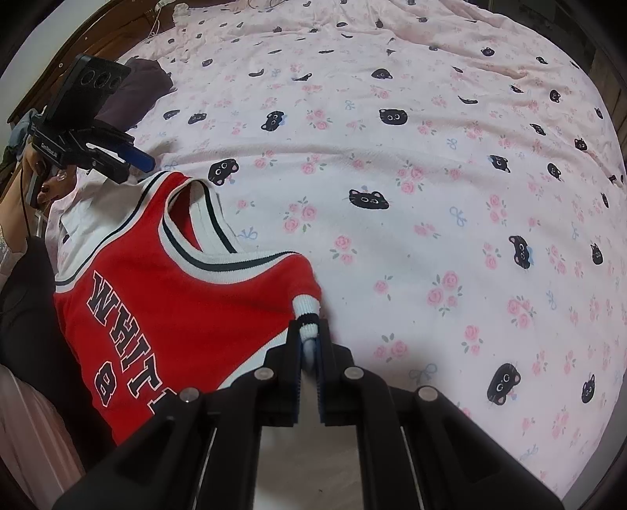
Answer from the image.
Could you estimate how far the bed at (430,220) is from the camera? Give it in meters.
0.170
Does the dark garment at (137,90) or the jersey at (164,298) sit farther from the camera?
dark garment
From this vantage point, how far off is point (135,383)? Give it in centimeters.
13.6
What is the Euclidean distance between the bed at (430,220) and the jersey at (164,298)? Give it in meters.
0.211
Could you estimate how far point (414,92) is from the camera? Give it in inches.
9.4
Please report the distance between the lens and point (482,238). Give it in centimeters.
15.8
